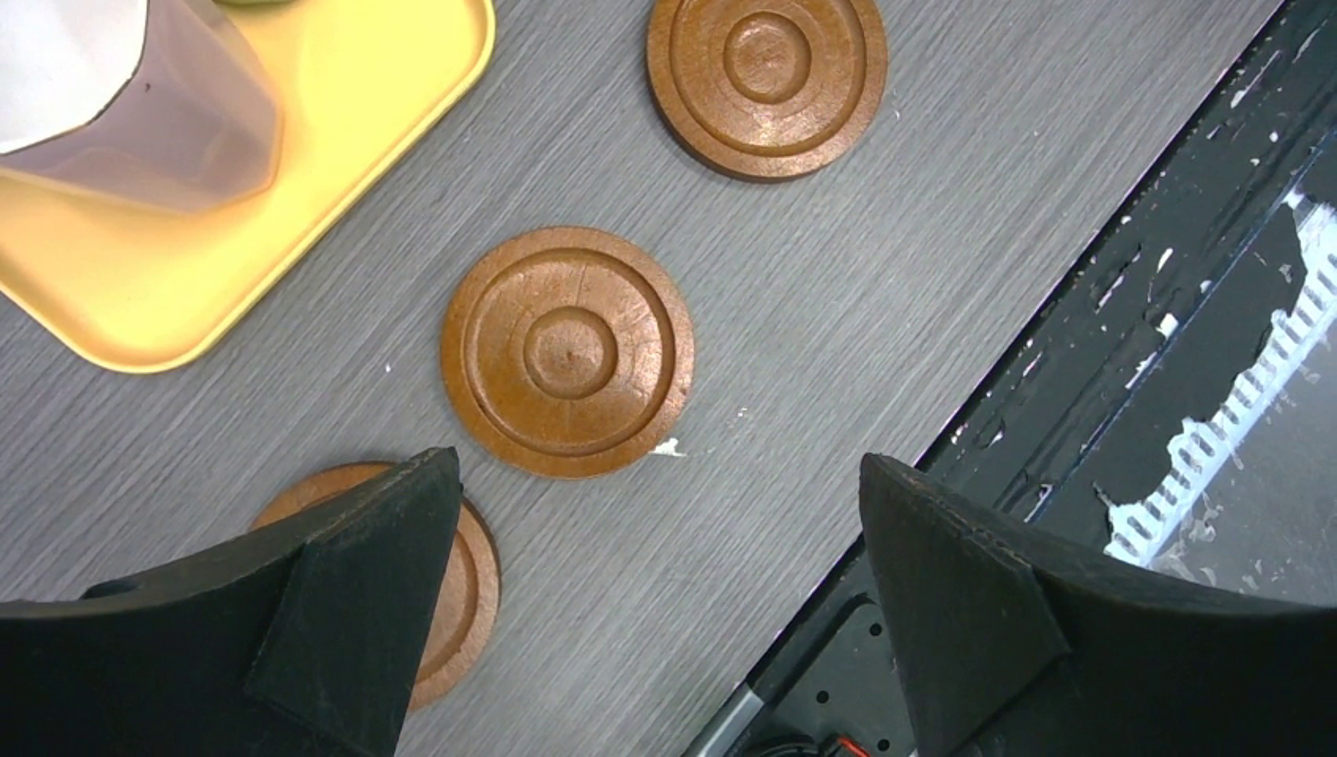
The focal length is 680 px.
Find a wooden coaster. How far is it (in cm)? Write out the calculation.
Location: (568, 347)
Opposite edges: (442, 352), (692, 352)
Apparent size = 692 - 442 = 250 px
True size ≈ 10.8 cm
Depth = focal length · true size / apparent size = 680 · 10.8 / 250 = 29.4 cm
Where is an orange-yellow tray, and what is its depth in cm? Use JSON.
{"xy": [136, 279], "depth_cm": 27.8}
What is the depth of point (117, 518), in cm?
28.3
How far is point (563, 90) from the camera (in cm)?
30.2
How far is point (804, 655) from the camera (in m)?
0.325
